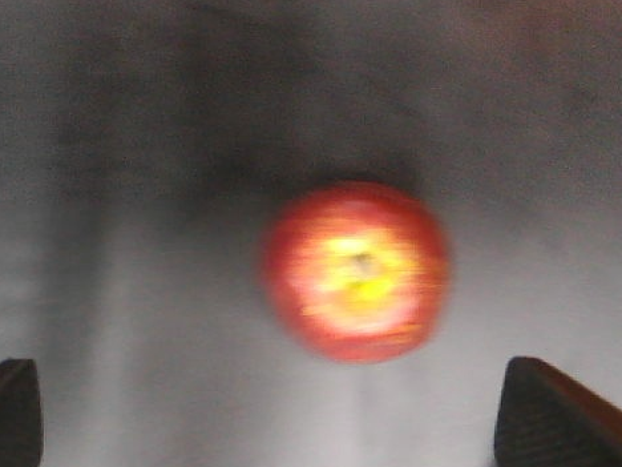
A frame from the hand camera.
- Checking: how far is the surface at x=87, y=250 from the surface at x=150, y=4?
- 5 inches
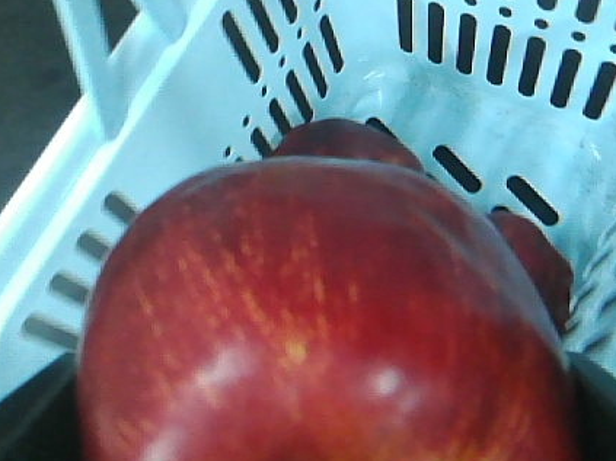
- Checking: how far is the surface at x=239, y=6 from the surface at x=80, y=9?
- 4 inches
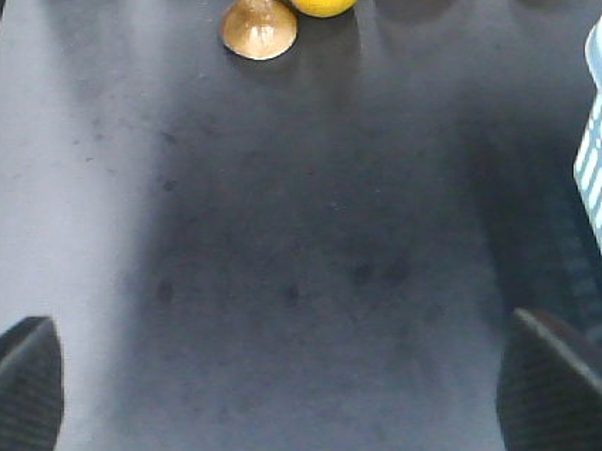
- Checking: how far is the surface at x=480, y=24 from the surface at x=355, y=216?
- 9 inches
